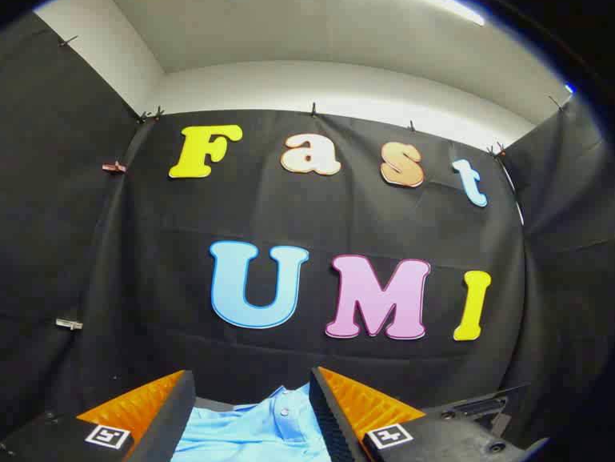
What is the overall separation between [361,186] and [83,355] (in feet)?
4.049

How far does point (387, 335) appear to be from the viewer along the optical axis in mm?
800

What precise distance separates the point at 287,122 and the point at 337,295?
2.859 feet

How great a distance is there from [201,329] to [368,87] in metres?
1.627

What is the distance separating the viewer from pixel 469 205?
3.374 feet

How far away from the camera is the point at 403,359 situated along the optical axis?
769 millimetres

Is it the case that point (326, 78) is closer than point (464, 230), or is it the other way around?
point (464, 230)

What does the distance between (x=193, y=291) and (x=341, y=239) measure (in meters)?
0.536

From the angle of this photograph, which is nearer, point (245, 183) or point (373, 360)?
point (373, 360)

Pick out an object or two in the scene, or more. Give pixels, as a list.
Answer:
- light blue polo shirt (249,460)

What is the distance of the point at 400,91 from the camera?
1331 millimetres

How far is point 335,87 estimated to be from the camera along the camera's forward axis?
50.09 inches

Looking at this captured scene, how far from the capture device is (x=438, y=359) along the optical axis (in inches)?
30.43

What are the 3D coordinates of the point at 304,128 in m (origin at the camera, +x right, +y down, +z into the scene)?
(0.006, -0.527, 1.097)

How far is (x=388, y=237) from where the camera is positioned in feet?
3.056

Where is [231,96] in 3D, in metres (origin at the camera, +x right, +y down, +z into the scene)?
(-0.352, -0.835, 1.183)

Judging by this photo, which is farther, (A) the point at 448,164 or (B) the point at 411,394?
(A) the point at 448,164

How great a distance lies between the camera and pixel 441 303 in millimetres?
853
